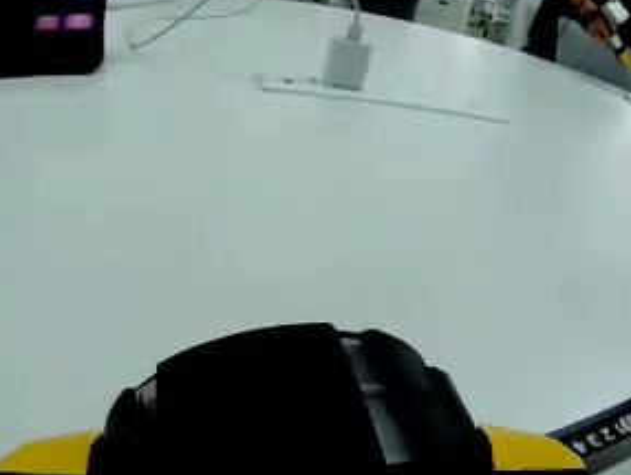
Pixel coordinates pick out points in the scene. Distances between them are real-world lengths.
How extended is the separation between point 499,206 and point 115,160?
281mm

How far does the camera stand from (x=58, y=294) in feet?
0.612

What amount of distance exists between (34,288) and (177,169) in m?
0.131

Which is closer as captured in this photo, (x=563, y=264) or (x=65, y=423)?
(x=65, y=423)

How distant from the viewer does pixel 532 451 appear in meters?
0.087

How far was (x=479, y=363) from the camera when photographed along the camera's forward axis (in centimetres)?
20.8

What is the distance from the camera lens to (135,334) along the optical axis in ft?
0.595

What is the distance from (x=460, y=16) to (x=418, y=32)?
307.0 centimetres

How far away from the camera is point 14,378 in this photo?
0.147 m

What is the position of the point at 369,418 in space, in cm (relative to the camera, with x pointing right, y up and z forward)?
(0.9, -2.9, 7.1)

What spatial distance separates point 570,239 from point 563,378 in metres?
0.153

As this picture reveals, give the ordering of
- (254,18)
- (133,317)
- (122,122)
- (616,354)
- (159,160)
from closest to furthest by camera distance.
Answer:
(133,317), (616,354), (159,160), (122,122), (254,18)

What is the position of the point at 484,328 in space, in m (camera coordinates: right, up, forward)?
(0.087, -0.047, 0.228)

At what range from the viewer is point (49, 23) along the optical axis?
0.370 m

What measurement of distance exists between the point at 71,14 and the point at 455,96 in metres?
0.463

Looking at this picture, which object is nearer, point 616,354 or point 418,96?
point 616,354

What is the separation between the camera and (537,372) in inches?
8.20

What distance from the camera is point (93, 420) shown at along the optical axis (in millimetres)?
145

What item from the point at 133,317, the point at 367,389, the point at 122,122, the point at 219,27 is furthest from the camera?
the point at 219,27

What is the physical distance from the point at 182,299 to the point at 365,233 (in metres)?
0.118

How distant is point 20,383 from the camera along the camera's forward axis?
0.147m

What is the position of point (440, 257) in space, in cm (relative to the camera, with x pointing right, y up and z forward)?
(7.4, -1.2, 27.0)
